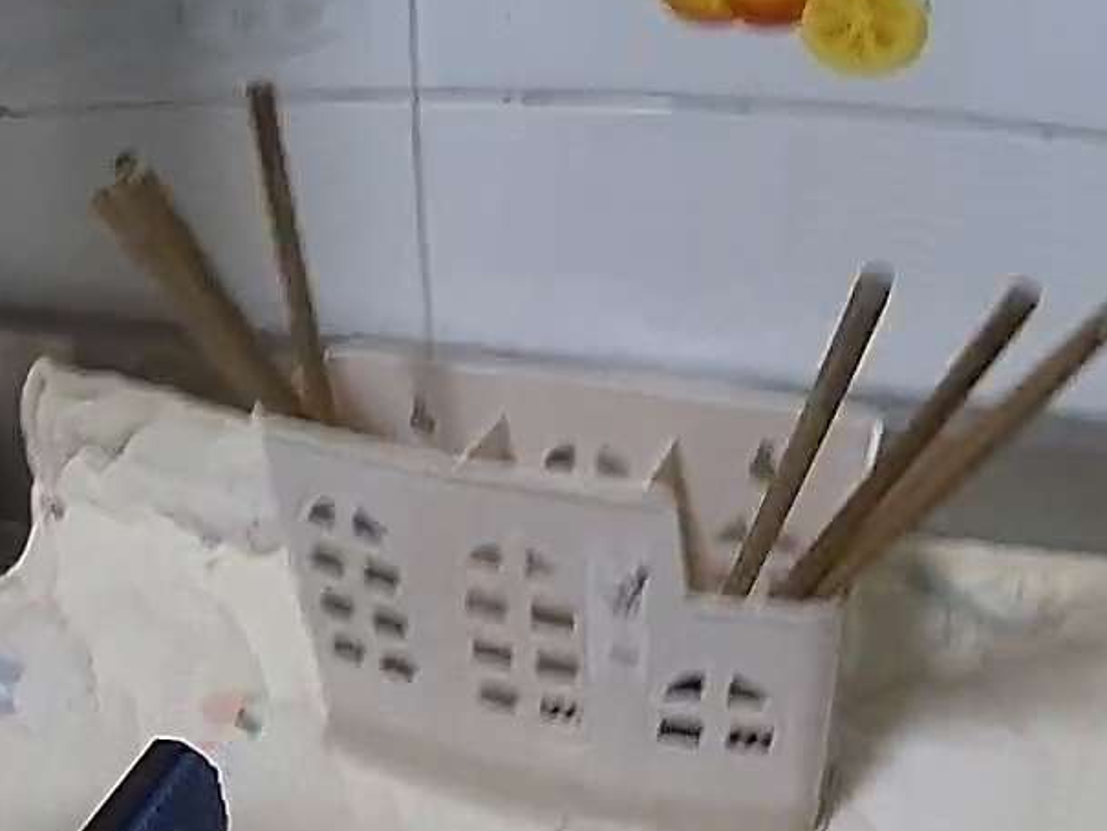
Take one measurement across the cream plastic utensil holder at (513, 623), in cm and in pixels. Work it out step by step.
True size: about 15.1 cm
Edge pixels: (520, 805), (569, 374)
Apparent size = sqrt((569 - 520)^2 + (805 - 374)^2) = 434 px
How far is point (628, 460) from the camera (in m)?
0.378
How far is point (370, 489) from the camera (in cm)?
33.8
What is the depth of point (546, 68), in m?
0.412
